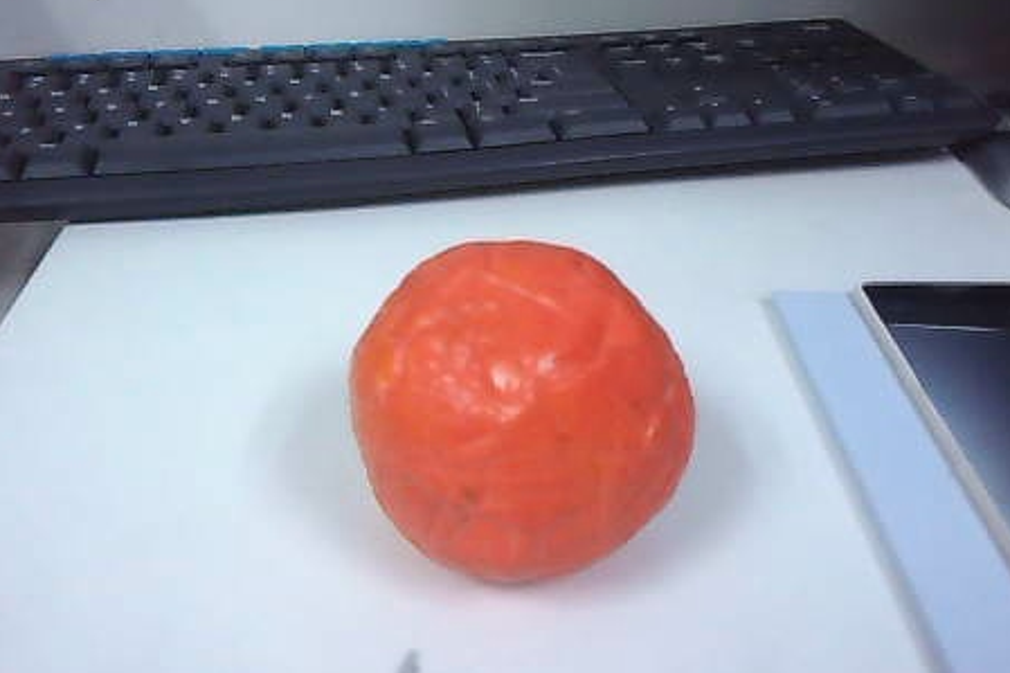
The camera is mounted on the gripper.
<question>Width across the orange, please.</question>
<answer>2.7 inches</answer>
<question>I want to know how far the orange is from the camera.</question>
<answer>7.7 inches</answer>
